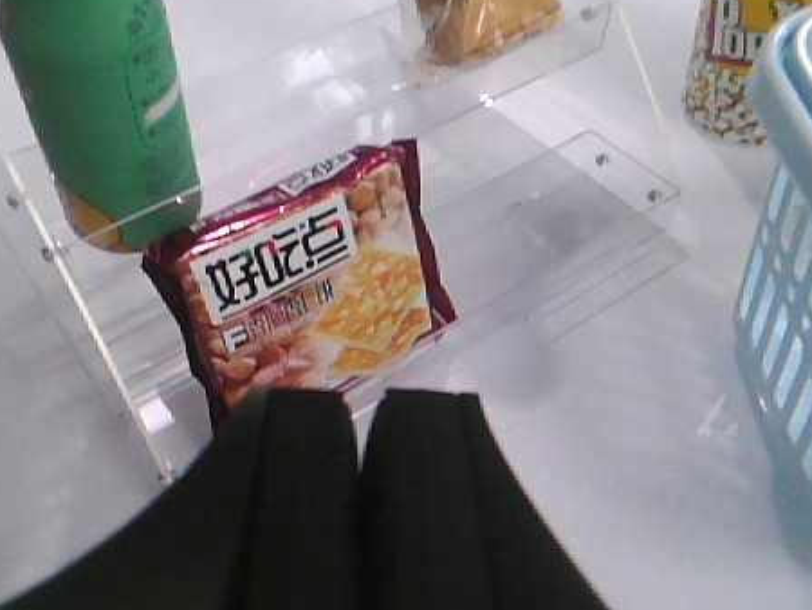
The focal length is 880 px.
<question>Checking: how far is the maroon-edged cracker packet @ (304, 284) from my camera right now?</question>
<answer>The camera is 41.7 centimetres from the maroon-edged cracker packet @ (304, 284).</answer>
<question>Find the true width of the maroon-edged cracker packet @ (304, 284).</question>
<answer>Roughly 13.6 centimetres.</answer>
